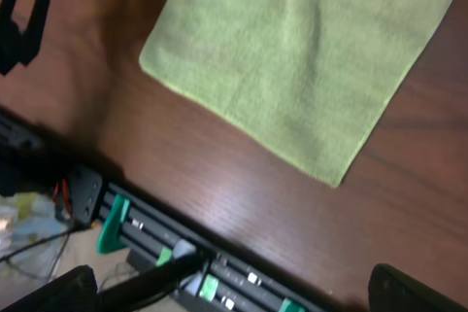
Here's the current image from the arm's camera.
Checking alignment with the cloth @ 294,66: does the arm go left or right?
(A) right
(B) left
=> (A) right
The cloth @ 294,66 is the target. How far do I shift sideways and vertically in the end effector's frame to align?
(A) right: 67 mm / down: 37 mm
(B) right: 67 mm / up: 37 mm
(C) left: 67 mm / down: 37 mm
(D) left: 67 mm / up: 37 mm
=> (B) right: 67 mm / up: 37 mm
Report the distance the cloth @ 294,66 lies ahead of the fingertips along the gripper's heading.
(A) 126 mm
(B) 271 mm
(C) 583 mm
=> (B) 271 mm
